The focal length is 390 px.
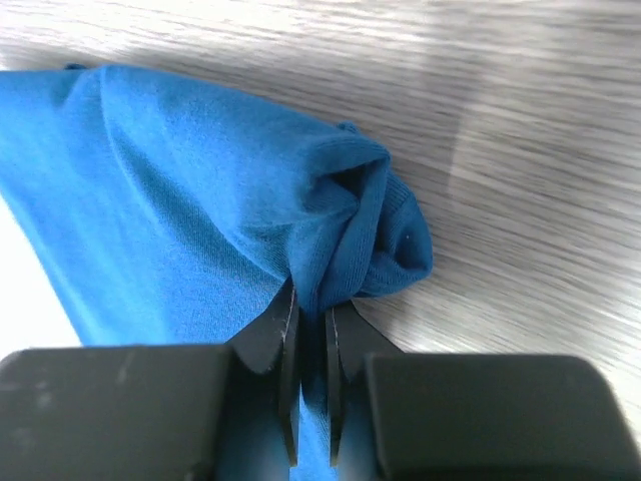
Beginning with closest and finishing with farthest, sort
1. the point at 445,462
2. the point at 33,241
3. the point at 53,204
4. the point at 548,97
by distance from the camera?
the point at 445,462
the point at 548,97
the point at 53,204
the point at 33,241

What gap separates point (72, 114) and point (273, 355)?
0.459 feet

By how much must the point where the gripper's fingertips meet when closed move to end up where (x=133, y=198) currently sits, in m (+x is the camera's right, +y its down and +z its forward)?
(-0.077, -0.035, 0.015)

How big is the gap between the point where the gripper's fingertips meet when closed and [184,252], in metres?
0.05

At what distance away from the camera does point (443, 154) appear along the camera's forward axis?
0.11m

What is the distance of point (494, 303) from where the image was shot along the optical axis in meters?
0.12

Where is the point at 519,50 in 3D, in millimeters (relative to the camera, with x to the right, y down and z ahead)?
(43, -42, 86)

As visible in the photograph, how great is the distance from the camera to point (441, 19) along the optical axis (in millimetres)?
91

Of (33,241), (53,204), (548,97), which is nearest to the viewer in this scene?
(548,97)

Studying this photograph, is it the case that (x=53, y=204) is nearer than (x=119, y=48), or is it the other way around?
(x=119, y=48)

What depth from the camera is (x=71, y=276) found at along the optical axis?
0.22 metres

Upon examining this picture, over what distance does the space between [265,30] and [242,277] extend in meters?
0.08

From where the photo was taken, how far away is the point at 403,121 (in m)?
0.11

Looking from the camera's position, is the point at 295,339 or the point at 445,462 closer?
the point at 445,462

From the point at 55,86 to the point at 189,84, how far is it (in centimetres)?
7.4

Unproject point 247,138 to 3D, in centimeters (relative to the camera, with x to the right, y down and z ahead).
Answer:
(-2.1, -2.9, 11.1)

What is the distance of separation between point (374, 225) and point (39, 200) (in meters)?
0.19

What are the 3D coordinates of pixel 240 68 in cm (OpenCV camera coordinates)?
(-2.7, -5.6, 12.8)

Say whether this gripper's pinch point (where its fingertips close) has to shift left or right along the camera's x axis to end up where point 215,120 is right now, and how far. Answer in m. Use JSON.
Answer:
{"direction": "left", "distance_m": 0.029}

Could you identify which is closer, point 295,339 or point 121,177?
point 295,339

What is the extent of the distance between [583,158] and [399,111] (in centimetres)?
4.6

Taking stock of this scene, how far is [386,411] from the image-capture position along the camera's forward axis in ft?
0.11

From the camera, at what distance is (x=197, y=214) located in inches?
5.81

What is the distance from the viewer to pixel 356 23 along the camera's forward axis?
102 mm

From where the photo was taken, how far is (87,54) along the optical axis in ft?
0.55

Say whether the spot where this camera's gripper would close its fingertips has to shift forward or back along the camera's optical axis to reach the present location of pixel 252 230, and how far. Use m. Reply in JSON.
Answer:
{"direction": "back", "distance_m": 0.023}

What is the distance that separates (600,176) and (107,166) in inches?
6.77
